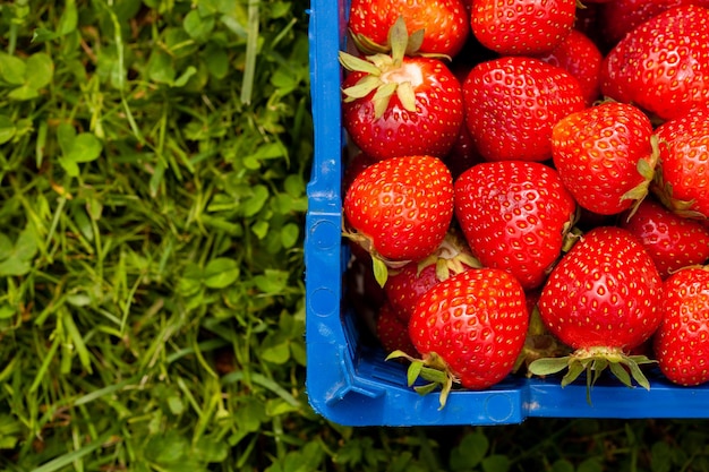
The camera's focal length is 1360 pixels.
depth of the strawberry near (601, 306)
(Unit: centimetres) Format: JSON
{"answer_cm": 38.5}
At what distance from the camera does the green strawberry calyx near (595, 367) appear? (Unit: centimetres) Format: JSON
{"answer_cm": 39.7}
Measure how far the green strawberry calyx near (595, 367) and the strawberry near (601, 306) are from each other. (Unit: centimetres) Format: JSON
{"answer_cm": 2.2}
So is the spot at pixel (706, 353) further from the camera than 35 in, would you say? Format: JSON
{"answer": false}
